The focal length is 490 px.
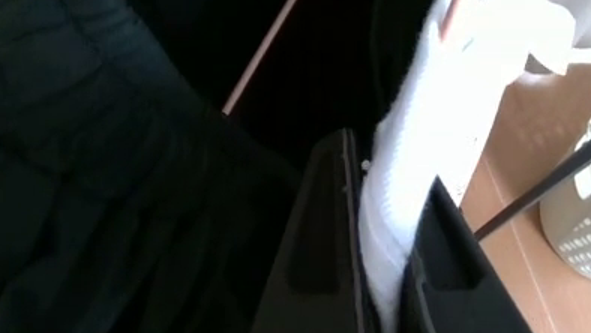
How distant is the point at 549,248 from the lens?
112.0cm

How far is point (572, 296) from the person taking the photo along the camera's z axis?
1078mm

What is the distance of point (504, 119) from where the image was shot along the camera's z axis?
1.171 metres

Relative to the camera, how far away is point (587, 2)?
861mm

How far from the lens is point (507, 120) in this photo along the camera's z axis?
1169 mm

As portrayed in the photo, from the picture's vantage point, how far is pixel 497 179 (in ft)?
3.655

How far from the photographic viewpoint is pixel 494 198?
3.599 feet

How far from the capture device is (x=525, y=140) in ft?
3.751
